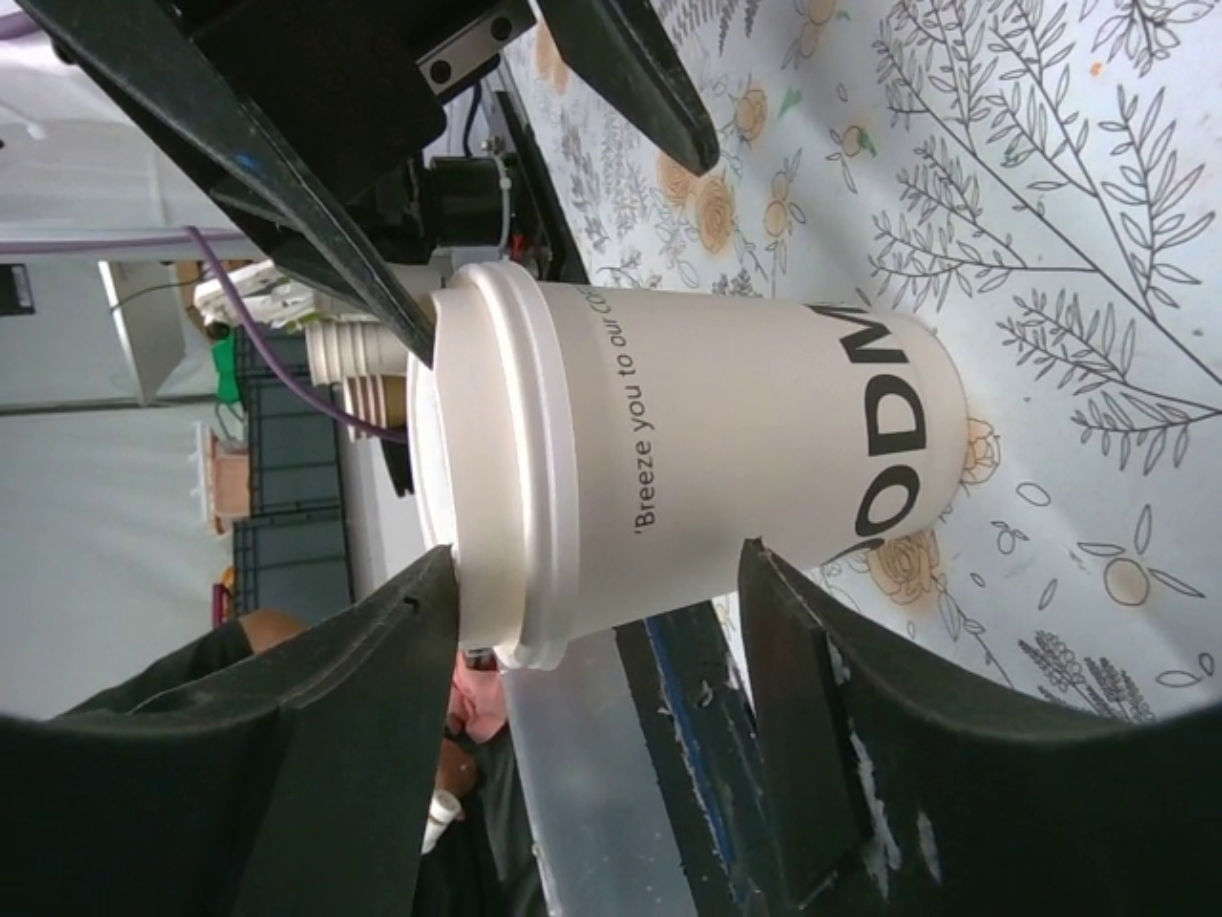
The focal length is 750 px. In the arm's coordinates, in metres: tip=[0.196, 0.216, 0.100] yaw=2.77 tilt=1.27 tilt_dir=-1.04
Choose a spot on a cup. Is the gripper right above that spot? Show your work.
Cup: at (604, 434)
Going straight down, the gripper lands at: (813, 534)
Gap right in the picture ≈ 0.007 m (as if seen from straight overhead; perspective puts the point's pixel left of the landing spot)
Gap up in the picture ≈ 0.028 m
Picture right, in the arm's axes = (cos(yaw), sin(yaw)) = (cos(2.77), sin(2.77)) = (-0.932, 0.363)
Picture up, in the arm's axes = (-sin(yaw), cos(yaw)) = (-0.363, -0.932)
Move = gap right * picture right + gap up * picture up = 0.007 * (-0.932, 0.363) + 0.028 * (-0.363, -0.932) = (-0.017, -0.024) m
Target = tip + move = (0.196, 0.216) + (-0.017, -0.024) = (0.179, 0.192) m
Length of the move = sqrt((-0.017)^2 + (-0.024)^2) = 0.029 m
Lined up (within 0.02 m)? 0.029 >= 0.02, so no
